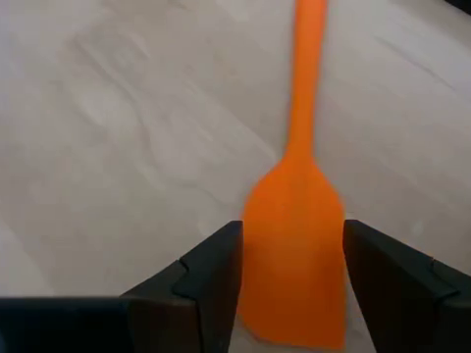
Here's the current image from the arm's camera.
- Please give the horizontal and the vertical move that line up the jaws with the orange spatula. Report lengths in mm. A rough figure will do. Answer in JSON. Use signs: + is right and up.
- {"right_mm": -1, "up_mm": -19}
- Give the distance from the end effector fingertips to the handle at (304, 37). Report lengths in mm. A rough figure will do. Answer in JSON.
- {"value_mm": 109}
